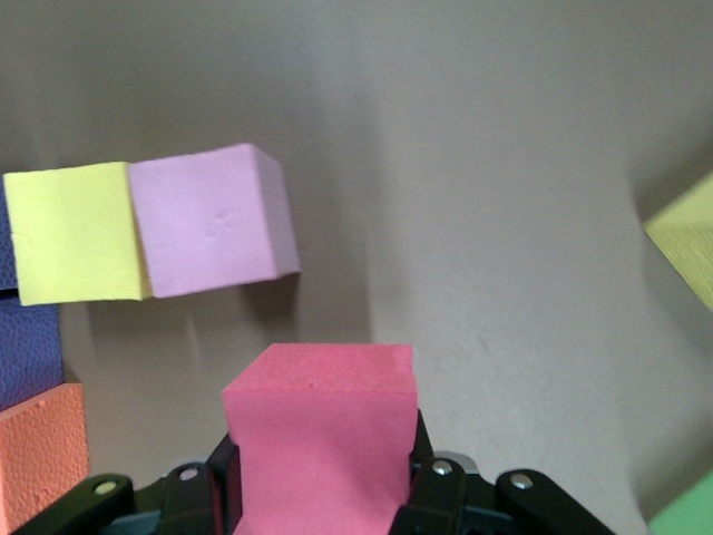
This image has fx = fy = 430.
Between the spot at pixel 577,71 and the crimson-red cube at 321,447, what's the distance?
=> ~0.239 meters
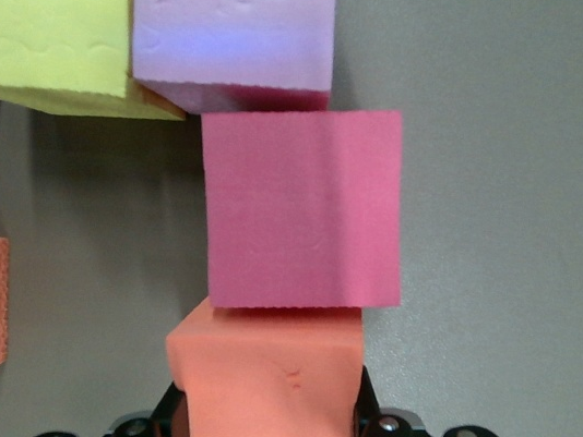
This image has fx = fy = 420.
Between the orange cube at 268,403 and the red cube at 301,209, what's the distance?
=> ~0.060 meters
